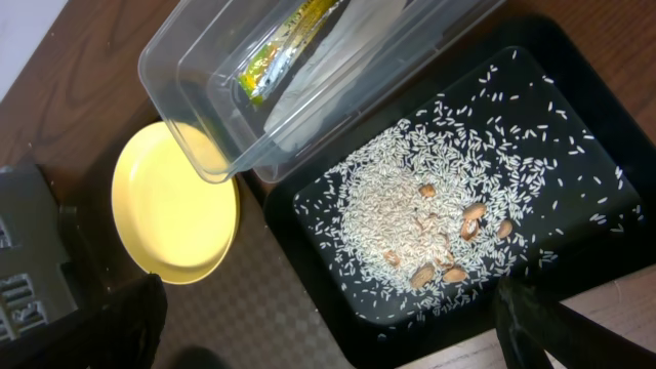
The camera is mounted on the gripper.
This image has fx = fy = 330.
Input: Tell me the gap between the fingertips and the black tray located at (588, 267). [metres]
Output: 0.253 metres.
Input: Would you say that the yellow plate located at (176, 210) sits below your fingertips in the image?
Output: No.
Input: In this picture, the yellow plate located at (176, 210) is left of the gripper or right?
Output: Left.
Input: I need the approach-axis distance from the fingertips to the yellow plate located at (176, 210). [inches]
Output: 10.8 inches.
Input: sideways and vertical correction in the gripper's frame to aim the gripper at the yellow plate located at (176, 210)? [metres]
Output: Left 0.179 metres, then down 0.123 metres.
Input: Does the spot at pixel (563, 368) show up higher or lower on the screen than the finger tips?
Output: Lower.
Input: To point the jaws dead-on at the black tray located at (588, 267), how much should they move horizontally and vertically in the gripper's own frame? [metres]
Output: Right 0.198 metres, then down 0.089 metres.
